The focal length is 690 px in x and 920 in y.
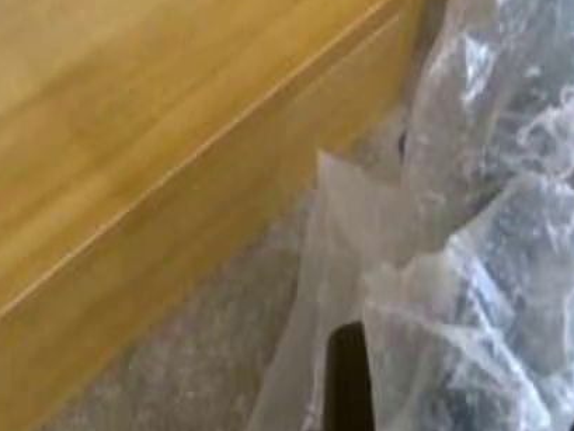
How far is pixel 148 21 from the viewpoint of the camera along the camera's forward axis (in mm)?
338

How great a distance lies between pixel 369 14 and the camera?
358 mm

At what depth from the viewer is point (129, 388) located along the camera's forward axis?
35.2 centimetres

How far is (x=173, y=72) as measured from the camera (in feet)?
1.074

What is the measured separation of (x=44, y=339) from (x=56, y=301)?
0.017m

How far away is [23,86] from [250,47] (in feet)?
0.331

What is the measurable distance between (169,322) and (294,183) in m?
0.092

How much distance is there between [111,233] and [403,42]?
0.194 m

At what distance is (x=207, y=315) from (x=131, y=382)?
47mm

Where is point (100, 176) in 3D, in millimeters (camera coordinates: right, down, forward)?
(-77, -11, 301)

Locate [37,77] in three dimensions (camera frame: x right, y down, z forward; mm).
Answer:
(-107, -44, 318)

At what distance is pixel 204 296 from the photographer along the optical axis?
0.377 m

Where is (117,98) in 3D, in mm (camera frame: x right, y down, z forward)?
(-73, -37, 318)

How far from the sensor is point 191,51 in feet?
1.093

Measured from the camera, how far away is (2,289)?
10.84 inches

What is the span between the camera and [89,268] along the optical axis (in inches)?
11.72

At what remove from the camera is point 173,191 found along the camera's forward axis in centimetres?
31.2
